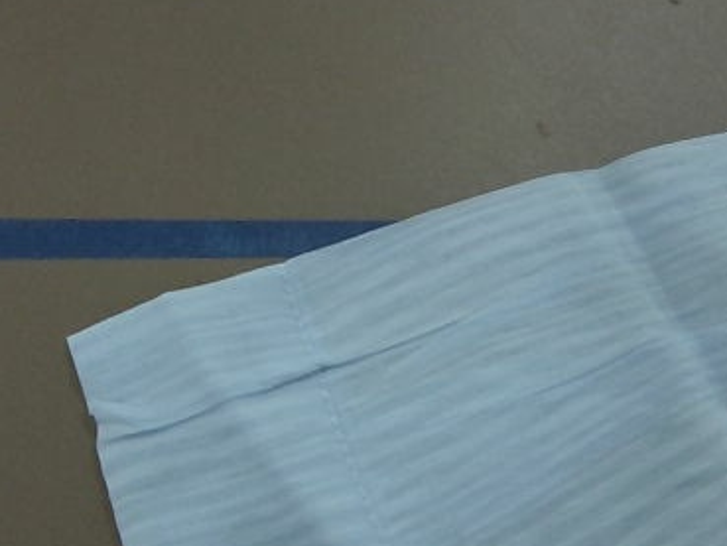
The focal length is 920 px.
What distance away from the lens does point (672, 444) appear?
20.7 cm

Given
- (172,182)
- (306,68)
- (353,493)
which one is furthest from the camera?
(306,68)

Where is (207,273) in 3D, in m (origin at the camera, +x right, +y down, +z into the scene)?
(-0.035, 0.000, 0.204)

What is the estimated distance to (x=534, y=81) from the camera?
250 millimetres

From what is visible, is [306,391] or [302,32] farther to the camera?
[302,32]

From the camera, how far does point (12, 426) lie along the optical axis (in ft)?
0.590

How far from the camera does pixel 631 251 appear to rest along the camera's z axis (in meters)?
0.228

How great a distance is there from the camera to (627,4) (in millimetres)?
271

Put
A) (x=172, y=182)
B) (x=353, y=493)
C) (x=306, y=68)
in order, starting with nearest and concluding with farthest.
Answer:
1. (x=353, y=493)
2. (x=172, y=182)
3. (x=306, y=68)

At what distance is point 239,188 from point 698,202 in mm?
118

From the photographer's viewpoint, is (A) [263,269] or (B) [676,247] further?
(B) [676,247]

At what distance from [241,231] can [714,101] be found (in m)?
0.142

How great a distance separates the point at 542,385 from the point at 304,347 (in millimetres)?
54

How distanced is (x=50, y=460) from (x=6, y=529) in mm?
15

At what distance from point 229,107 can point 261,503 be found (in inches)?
3.84

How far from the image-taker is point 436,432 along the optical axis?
0.197 m

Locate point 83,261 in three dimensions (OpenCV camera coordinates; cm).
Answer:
(-6.1, -0.3, 19.9)

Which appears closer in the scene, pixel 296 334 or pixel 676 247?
pixel 296 334

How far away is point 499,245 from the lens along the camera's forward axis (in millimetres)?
221

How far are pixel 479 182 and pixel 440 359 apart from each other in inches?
2.01

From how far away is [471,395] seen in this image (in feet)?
0.665

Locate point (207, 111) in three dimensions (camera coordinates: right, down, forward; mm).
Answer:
(-38, -40, 223)

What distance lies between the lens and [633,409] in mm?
209
